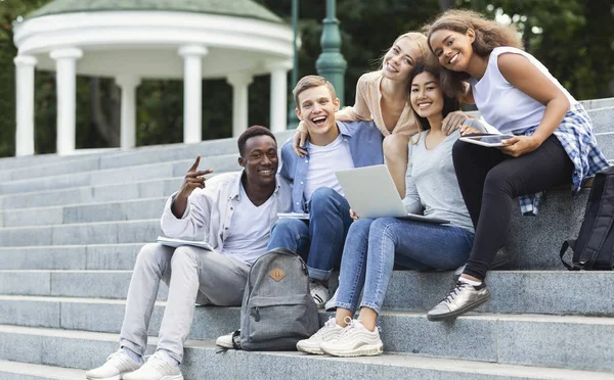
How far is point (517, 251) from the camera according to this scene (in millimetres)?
5527

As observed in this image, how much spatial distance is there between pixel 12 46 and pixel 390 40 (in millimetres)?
9759

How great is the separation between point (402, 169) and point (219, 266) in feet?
3.68

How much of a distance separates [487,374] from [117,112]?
25355 millimetres

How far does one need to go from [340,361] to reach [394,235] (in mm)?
656

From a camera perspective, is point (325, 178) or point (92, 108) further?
point (92, 108)

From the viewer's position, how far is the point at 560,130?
16.8 ft

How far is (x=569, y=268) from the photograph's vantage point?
5.02 metres

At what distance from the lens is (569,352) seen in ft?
14.9

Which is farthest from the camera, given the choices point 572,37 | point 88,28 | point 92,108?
point 92,108

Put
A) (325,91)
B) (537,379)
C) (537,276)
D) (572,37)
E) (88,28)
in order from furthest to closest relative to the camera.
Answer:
(572,37)
(88,28)
(325,91)
(537,276)
(537,379)

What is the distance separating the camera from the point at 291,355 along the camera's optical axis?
5.16 metres

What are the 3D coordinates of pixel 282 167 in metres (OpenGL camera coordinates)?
(-0.14, 0.13, -6.20)

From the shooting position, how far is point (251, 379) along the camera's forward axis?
5.38 meters

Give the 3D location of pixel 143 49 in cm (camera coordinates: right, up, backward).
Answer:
(-294, 253, -1927)

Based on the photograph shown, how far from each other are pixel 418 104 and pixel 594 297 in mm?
1402

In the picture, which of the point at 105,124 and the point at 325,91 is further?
the point at 105,124

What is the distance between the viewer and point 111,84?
1168 inches

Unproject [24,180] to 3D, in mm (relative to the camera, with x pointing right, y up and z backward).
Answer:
(-3557, 122, -13445)

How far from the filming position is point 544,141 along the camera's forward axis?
201 inches

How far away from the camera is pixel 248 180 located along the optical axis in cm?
609

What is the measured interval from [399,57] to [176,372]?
2.03m

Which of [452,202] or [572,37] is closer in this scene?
[452,202]
